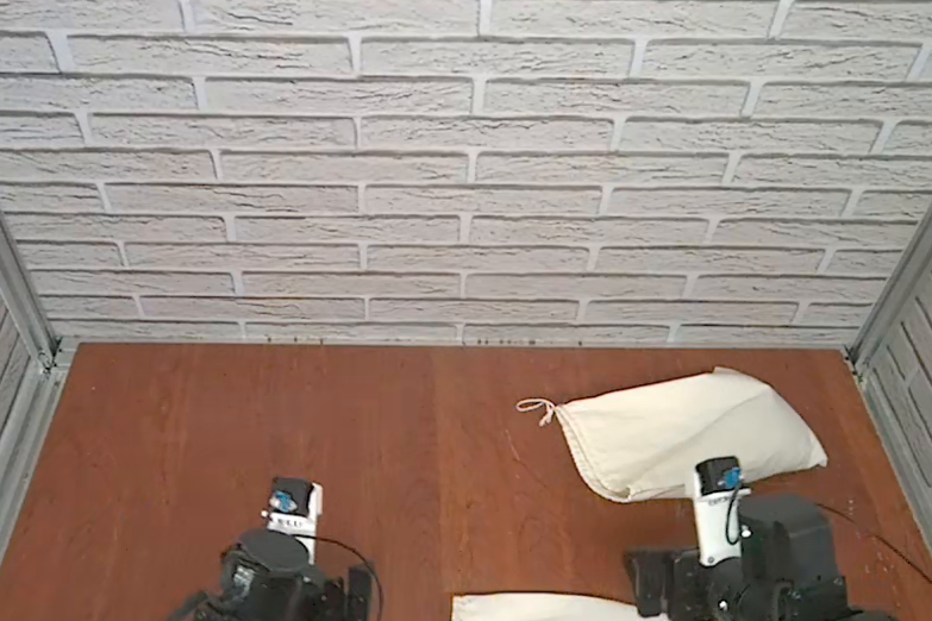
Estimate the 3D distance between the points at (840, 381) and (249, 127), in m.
0.86
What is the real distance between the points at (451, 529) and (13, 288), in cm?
67.1
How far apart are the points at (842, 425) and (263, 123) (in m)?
0.84
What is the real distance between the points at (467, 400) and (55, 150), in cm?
60.0
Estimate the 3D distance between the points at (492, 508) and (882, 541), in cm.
46.7
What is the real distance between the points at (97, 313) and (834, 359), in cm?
105.9
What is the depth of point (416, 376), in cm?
120.6
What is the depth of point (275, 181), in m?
1.06
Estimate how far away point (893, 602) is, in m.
0.99
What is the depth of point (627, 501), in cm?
95.4
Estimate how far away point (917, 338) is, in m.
1.16
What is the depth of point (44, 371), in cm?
125.1
